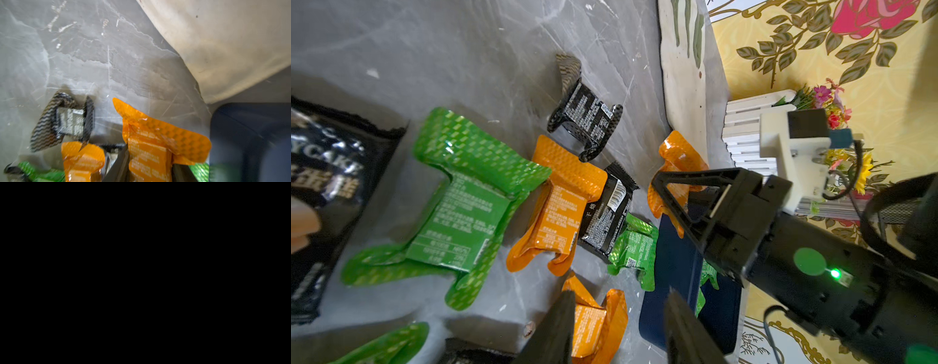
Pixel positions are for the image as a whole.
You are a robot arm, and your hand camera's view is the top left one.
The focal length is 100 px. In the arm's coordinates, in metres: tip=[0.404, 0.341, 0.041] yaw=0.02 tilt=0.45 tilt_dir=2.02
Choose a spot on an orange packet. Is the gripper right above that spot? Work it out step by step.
Orange packet: at (157, 141)
Spot straight below the gripper: (147, 149)
Error right in the image ≈ 0.011 m
Error up in the image ≈ 0.024 m
Image right, in the arm's axes = (cos(yaw), sin(yaw)) = (cos(0.02), sin(0.02)) = (1.000, 0.020)
Image up, in the arm's axes = (-sin(yaw), cos(yaw)) = (-0.020, 1.000)
Move = error right × image right + error up × image up = 0.011 × (1.000, 0.020) + 0.024 × (-0.020, 1.000) = (0.011, 0.024) m
New position = tip + move = (0.404, 0.341) + (0.011, 0.024) = (0.415, 0.365) m
Distance to move = √(0.011² + 0.024²) = 0.026 m
Lined up (within 0.02 m)? 0.026 ≥ 0.02, so no
